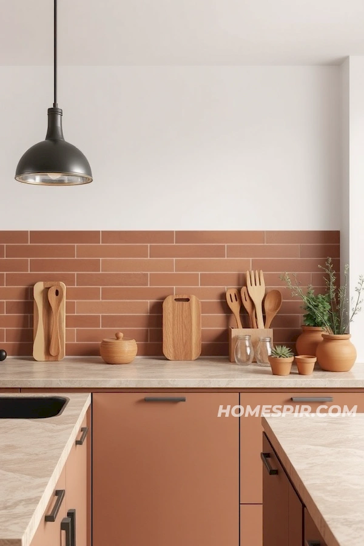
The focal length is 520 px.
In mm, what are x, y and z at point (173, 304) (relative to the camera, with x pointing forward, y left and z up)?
(3137, 53, -187)

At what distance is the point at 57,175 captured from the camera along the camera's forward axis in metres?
2.32

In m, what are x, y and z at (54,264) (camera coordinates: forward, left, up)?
(3.20, 0.78, 0.05)

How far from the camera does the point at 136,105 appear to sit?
320cm

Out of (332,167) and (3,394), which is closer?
(3,394)

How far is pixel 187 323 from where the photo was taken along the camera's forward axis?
10.3 ft

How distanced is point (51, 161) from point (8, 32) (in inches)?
45.1

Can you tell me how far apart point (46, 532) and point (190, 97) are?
2586mm

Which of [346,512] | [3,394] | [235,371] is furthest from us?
[235,371]

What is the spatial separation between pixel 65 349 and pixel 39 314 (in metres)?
0.26

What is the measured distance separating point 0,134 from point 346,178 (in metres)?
2.11

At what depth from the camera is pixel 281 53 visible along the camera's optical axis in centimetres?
303

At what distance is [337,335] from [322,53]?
1.63 meters

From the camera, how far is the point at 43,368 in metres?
2.84

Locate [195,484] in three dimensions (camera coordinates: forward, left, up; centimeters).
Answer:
(253, -7, -102)

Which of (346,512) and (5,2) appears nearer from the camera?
(346,512)

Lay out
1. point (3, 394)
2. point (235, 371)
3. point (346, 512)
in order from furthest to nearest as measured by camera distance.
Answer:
point (235, 371)
point (3, 394)
point (346, 512)

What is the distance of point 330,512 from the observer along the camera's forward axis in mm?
1102

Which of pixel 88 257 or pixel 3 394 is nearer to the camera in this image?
pixel 3 394

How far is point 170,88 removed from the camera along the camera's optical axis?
3.20 meters

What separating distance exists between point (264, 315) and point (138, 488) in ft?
4.10

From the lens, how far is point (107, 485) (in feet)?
8.25

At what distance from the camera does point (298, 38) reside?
9.29ft
